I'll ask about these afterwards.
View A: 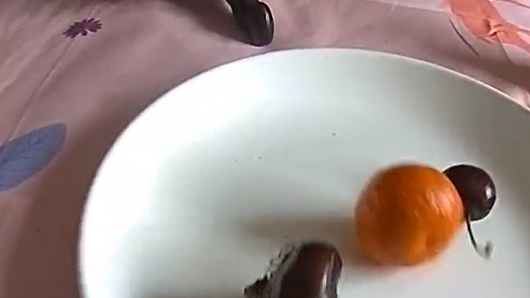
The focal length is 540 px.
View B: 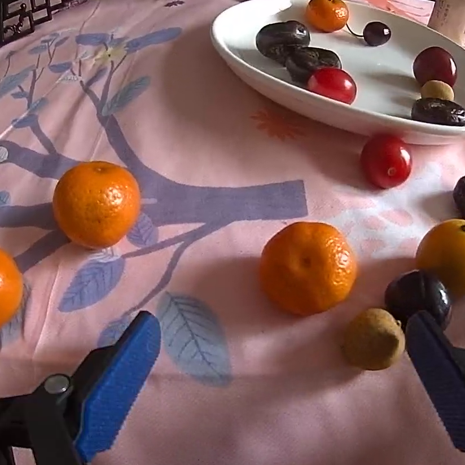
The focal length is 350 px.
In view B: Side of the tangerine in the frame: right.
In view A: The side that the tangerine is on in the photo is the right.
